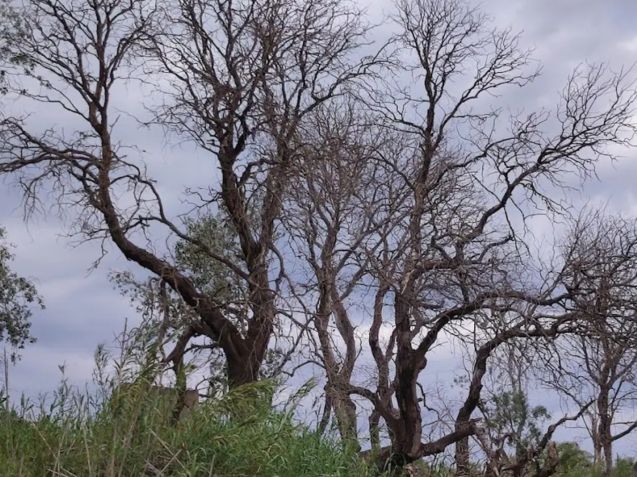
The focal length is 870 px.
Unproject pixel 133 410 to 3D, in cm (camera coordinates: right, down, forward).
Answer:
(-205, 191, 958)

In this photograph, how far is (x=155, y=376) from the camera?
33.6 feet

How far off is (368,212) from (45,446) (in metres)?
6.49

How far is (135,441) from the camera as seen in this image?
31.1 feet

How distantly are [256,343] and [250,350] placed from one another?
17cm

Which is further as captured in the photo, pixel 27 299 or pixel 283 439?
pixel 27 299

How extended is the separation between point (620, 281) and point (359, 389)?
4614 mm

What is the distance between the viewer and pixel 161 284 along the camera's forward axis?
47.9 feet

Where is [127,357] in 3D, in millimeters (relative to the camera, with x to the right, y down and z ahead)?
(-2210, 1376, 9969)

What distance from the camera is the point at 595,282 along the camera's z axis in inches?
561

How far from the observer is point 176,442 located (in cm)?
957

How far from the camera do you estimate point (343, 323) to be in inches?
596

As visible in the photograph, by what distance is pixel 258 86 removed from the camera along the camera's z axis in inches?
579

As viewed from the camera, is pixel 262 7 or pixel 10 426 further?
pixel 262 7

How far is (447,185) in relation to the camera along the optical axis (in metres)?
16.1

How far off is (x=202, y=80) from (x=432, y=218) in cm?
464

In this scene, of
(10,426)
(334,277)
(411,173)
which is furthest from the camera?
(411,173)

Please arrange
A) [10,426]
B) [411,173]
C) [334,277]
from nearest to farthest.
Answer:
[10,426]
[334,277]
[411,173]

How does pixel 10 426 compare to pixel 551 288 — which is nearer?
pixel 10 426

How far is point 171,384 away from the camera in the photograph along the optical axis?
410 inches

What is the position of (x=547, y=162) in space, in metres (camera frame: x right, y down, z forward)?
(4.13, -1.38, 15.92)

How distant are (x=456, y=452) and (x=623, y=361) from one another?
10.7 feet

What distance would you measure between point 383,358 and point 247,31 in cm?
624
